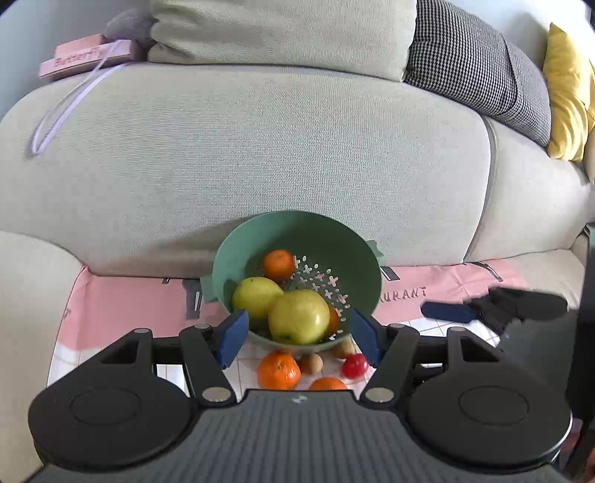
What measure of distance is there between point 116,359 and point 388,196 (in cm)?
40.8

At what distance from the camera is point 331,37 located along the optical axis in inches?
12.19

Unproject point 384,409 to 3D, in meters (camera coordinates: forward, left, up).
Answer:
(0.055, -0.020, -0.039)

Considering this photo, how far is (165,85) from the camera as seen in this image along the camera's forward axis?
0.946 ft

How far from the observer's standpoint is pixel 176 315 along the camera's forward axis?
13.05 inches

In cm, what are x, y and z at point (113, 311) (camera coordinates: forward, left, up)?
(32.1, 26.7, -9.4)

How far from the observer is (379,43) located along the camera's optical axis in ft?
1.08

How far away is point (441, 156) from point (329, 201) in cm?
21.8

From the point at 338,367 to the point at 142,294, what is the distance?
0.960 feet

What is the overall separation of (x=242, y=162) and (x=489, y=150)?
1.578 ft

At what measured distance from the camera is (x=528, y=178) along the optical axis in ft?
1.58

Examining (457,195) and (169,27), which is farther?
(457,195)

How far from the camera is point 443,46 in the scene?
0.35 metres

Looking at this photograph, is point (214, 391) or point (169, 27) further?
point (169, 27)

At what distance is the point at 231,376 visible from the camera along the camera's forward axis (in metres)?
0.28

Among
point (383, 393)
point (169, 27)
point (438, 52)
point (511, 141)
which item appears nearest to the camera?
point (383, 393)

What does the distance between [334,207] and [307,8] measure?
11.74 inches

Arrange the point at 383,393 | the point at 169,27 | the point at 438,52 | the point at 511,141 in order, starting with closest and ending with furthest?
the point at 383,393 → the point at 169,27 → the point at 438,52 → the point at 511,141

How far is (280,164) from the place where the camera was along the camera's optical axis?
35.3cm

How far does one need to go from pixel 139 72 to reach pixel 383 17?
1.212ft

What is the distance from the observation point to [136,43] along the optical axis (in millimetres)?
287

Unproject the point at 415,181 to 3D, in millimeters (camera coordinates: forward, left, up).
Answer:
(412, -186, 104)

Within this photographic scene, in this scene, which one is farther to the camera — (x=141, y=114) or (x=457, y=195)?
(x=457, y=195)
